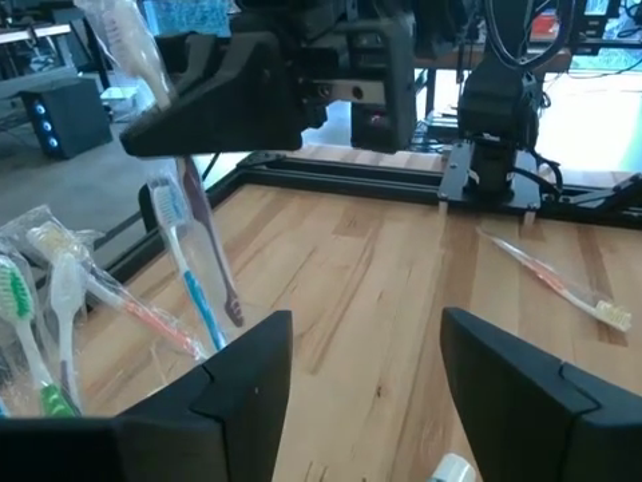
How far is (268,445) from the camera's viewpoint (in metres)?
0.08

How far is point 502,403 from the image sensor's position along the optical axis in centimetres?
7.5

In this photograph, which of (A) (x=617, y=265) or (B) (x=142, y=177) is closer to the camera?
(A) (x=617, y=265)

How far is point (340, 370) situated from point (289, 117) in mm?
222

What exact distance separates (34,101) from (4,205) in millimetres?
891

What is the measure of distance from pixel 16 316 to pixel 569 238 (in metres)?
0.53

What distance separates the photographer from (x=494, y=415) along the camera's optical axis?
0.259 ft

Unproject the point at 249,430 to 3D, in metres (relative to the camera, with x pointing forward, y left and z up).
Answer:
(0.068, 0.011, -0.030)

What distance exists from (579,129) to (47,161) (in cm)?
390.7

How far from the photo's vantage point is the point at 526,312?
40.2cm

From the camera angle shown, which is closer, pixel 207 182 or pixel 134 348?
pixel 134 348

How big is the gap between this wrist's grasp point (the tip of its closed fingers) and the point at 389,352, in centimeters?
27.5

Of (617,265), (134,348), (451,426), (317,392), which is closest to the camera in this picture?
(451,426)

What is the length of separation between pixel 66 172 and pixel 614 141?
3.75 meters

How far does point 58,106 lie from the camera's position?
10.205 feet

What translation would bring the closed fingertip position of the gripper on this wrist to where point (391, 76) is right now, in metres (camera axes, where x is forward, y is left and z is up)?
(0.072, -0.017, 0.089)

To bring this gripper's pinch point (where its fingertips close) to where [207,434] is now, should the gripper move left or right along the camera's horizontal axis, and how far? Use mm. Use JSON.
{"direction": "left", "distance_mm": 26}

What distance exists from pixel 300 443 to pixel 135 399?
0.14 metres

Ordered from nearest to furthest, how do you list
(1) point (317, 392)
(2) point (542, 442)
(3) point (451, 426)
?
(2) point (542, 442) < (3) point (451, 426) < (1) point (317, 392)

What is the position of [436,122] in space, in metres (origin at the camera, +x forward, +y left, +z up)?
(2.620, -0.705, 0.719)

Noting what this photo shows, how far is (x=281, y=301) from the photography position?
436mm

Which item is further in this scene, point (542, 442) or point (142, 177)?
point (142, 177)

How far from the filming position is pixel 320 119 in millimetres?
232

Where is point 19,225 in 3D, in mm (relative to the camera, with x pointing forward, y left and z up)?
(230, 159, 8)

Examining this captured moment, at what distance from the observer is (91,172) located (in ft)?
9.87

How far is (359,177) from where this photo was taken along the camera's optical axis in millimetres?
659

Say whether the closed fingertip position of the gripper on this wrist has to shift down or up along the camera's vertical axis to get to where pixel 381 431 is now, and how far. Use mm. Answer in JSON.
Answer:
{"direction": "down", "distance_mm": 116}
